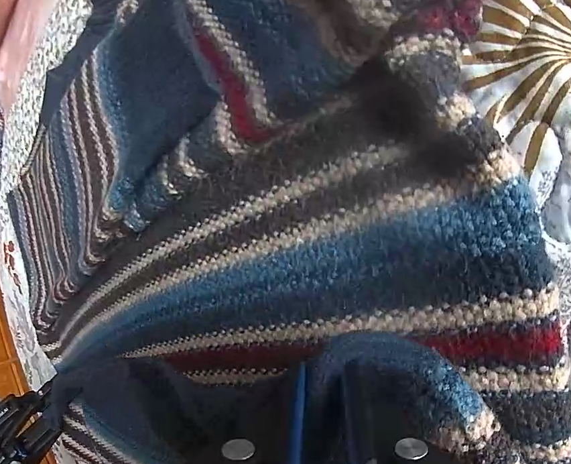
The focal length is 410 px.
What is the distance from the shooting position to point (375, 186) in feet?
0.444

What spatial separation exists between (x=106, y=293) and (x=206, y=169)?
15.9cm

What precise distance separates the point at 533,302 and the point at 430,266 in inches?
1.38

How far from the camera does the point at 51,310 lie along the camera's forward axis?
374 mm

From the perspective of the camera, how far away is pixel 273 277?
0.175m

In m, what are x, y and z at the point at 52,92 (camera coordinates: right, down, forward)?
(-0.229, -0.138, 0.340)

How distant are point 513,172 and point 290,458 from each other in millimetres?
93

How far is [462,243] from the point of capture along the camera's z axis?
0.114 metres

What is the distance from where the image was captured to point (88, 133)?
0.836 ft

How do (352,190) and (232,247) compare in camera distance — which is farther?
(232,247)

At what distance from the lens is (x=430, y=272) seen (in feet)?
0.408

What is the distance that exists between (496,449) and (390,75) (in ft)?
0.403

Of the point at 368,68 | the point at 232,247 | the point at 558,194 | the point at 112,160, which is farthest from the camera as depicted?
the point at 112,160

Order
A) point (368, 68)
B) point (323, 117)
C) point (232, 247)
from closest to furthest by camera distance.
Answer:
point (368, 68) < point (323, 117) < point (232, 247)

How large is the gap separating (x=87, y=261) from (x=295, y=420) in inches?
8.67

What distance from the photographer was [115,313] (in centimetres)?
28.3

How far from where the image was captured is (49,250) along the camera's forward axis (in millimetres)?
356

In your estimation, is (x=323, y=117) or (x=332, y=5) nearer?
(x=332, y=5)

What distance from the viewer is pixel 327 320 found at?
15.8cm

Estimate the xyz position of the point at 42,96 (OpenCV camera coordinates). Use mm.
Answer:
(-278, -157, 392)

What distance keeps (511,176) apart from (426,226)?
0.032 meters

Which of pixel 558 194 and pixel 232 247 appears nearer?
pixel 558 194

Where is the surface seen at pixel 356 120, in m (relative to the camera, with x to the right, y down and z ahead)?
(0.024, -0.039, 0.136)
